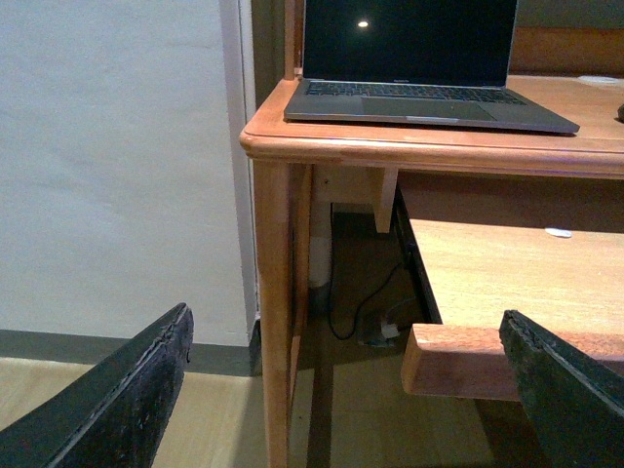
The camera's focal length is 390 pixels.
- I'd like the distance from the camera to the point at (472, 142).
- about 36.6cm
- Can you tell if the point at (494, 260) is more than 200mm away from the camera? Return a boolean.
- true
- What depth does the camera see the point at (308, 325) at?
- about 116.4cm
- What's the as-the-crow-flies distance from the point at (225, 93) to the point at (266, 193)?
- about 31.1cm
